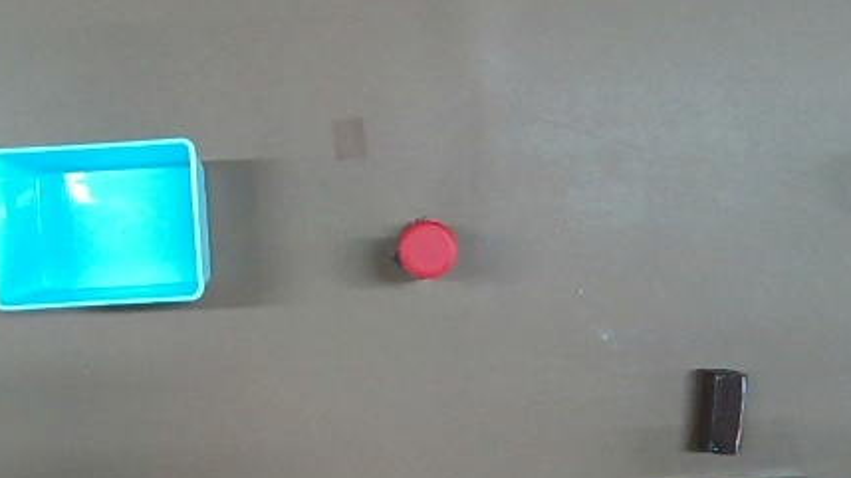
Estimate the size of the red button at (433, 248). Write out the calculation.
Real span ≈ 3.9 cm
Endpoints: (397, 248), (457, 248)
Span in the image = 457 - 397 = 60 px
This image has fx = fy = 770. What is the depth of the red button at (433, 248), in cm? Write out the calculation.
Distance = focal length · real span / span in the image = 770 · 3.9 / 60 = 50.0 cm
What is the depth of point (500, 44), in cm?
57.7
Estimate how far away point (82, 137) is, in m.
0.581
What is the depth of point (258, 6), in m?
0.575
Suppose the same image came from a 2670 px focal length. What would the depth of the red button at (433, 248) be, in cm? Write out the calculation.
Distance = focal length · real span / span in the image = 2670 · 3.9 / 60 = 173.6 cm
